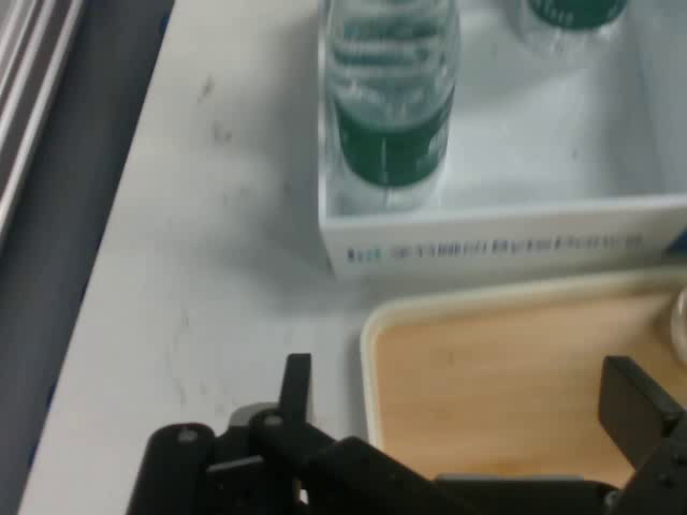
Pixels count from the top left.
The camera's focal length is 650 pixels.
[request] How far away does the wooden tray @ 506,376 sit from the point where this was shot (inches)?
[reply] 14.1 in from the camera.
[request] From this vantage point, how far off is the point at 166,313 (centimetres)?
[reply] Estimated at 39.4 cm.
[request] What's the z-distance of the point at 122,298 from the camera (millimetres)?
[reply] That's 400 mm.
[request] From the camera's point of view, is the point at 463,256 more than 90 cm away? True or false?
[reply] false
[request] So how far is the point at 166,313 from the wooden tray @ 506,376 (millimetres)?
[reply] Around 202 mm, point to point.
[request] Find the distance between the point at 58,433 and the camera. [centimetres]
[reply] Estimated at 37.7 cm.
